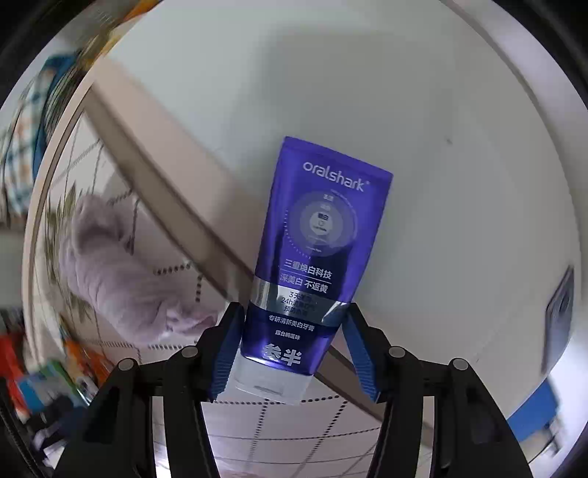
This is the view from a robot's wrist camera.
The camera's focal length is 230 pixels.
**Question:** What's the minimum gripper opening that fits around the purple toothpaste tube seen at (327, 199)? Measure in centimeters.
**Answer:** 4.3 centimeters or so.

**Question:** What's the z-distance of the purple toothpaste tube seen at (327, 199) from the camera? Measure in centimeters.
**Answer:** That's 8.4 centimeters.

